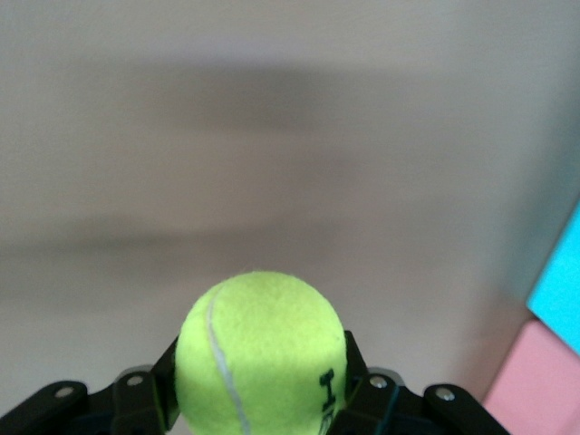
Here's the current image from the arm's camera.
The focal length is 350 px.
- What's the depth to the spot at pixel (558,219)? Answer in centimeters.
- 30 cm.
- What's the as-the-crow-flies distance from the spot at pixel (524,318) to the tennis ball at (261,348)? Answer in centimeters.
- About 36 cm apart.
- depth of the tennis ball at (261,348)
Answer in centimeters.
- Estimated at 11 cm.
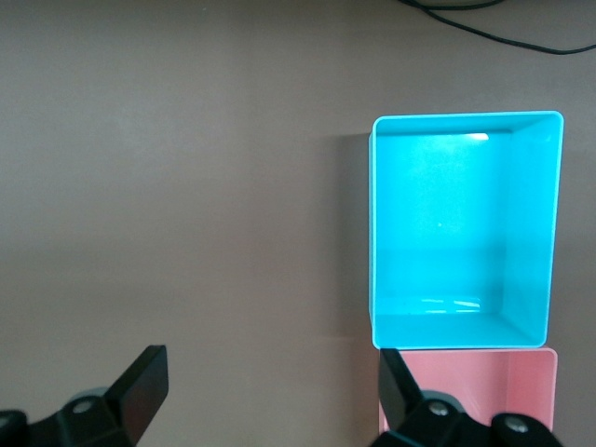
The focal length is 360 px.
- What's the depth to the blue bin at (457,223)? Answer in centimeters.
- 57 cm.
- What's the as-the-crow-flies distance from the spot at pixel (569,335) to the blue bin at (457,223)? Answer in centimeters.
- About 27 cm apart.
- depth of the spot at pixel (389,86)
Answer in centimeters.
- Estimated at 55 cm.
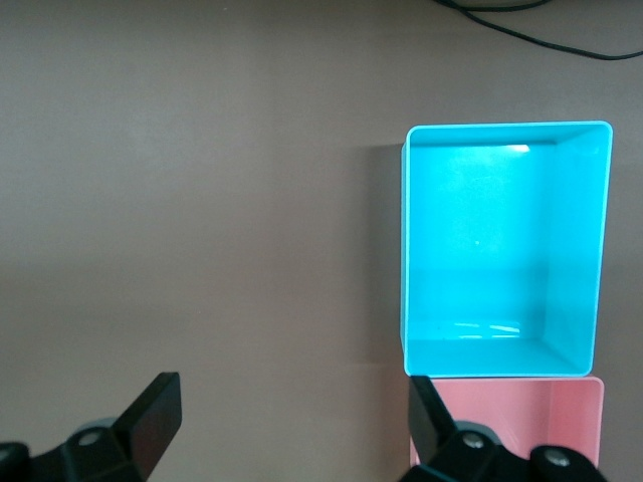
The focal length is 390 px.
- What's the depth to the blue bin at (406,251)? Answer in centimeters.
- 49 cm.
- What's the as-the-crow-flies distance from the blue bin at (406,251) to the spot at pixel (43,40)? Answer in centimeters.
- About 60 cm apart.
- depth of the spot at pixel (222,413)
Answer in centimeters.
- Estimated at 63 cm.
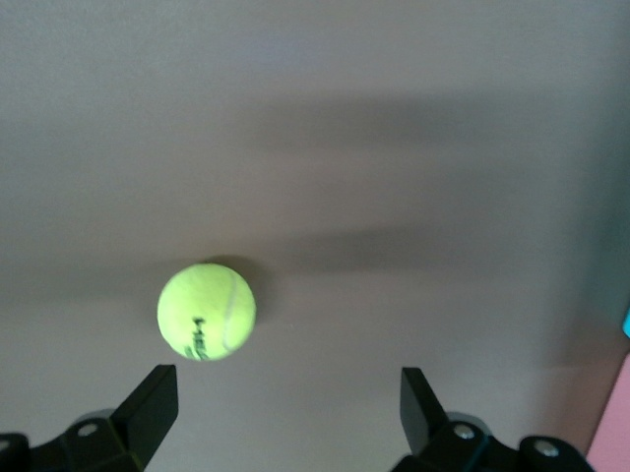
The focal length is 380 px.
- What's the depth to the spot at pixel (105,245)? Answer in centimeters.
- 28 cm.
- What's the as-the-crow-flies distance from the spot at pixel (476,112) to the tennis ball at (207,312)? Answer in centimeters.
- About 23 cm apart.
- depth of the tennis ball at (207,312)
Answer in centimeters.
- Estimated at 24 cm.
